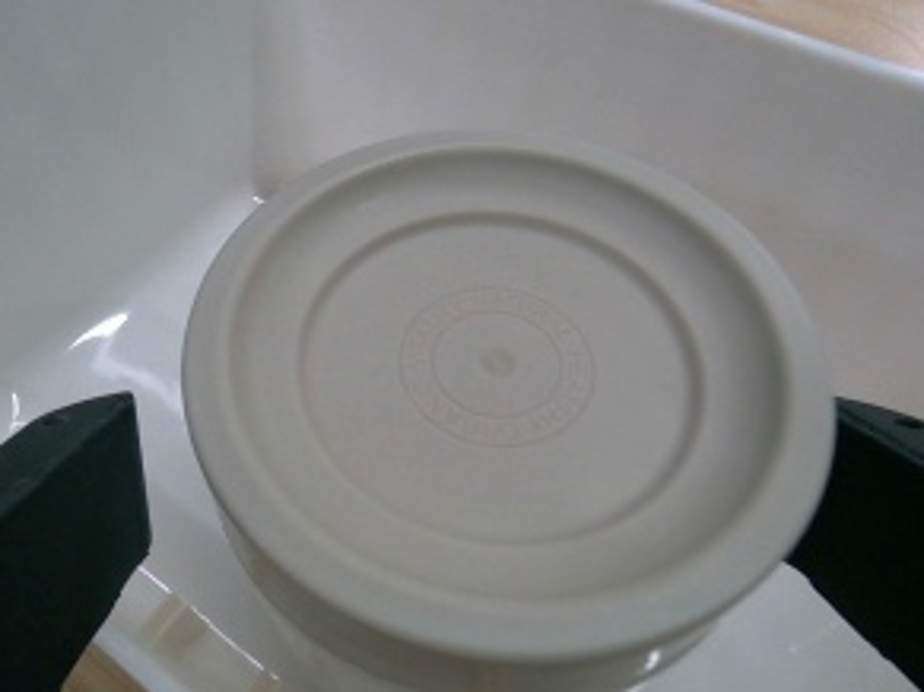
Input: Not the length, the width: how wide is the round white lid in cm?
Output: Looks like 7.5 centimeters.
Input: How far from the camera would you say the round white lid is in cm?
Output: About 8.6 centimeters from the camera.
